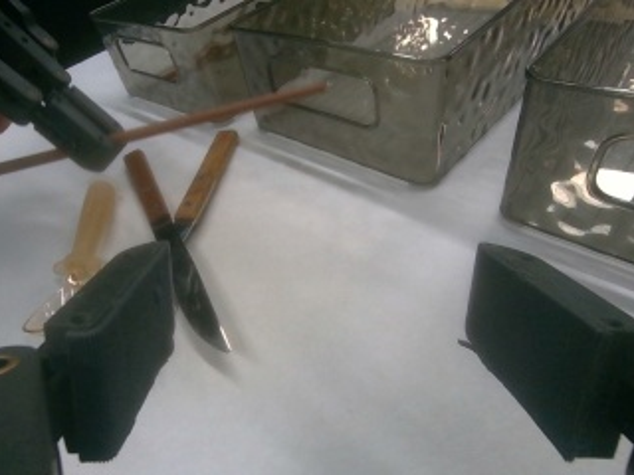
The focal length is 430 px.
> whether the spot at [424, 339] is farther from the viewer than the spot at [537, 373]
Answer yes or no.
yes
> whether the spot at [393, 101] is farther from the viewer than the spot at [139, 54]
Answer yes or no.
no
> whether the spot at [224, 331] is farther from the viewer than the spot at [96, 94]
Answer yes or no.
no
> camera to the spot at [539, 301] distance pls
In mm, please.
77 millimeters
